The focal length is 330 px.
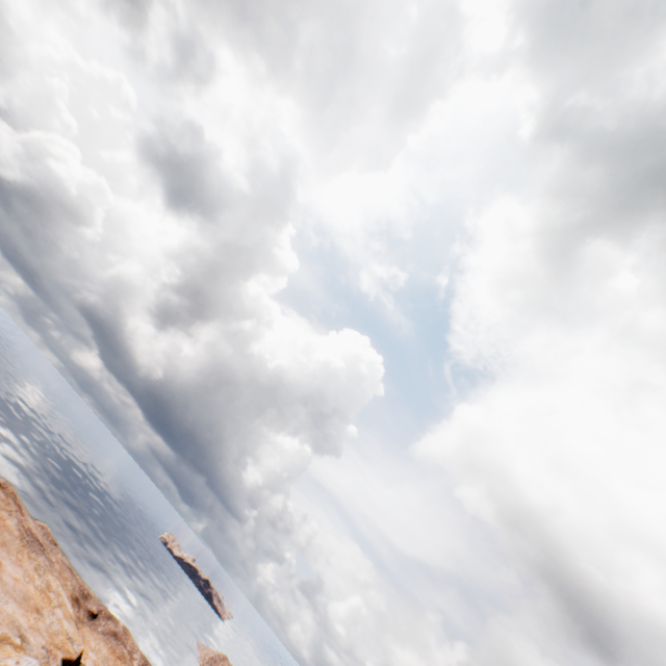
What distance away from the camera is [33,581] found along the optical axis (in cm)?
2580

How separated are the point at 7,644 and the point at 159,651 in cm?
6871

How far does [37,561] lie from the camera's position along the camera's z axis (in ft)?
92.2

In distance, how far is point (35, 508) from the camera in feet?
211

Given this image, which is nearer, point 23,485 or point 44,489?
point 23,485

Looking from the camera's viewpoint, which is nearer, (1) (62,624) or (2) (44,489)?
(1) (62,624)

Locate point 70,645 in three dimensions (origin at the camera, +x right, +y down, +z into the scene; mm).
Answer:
(-19603, 23330, 24844)

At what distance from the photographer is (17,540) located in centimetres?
2650

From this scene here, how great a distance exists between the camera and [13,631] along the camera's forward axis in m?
20.4

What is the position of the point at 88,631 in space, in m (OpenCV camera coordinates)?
(-24.14, 29.49, 32.94)

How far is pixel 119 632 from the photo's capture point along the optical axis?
36844 millimetres

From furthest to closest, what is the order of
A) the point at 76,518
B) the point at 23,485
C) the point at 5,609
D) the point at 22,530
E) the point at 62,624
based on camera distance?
1. the point at 76,518
2. the point at 23,485
3. the point at 22,530
4. the point at 62,624
5. the point at 5,609

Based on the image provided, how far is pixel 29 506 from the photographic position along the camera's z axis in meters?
62.5

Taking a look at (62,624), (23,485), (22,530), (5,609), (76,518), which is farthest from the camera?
(76,518)

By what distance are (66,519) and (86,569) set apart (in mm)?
14577

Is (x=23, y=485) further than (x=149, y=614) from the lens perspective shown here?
No

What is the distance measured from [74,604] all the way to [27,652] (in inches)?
576

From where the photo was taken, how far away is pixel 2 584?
22.3m

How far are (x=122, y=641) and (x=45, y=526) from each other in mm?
15564

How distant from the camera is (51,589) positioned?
27.5 meters

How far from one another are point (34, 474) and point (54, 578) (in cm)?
6480

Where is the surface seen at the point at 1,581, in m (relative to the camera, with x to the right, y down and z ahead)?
(-22.22, 16.64, 22.33)

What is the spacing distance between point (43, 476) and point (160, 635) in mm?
45537
